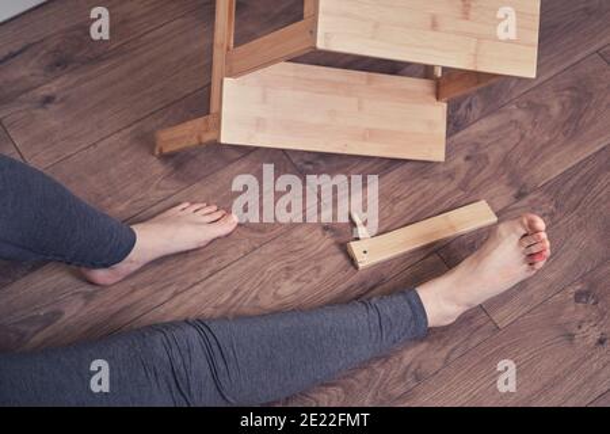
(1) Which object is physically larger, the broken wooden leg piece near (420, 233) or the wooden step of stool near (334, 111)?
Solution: wooden step of stool
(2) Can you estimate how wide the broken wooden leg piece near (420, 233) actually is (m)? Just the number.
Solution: 0.04
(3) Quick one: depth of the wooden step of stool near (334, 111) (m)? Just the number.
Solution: 1.69
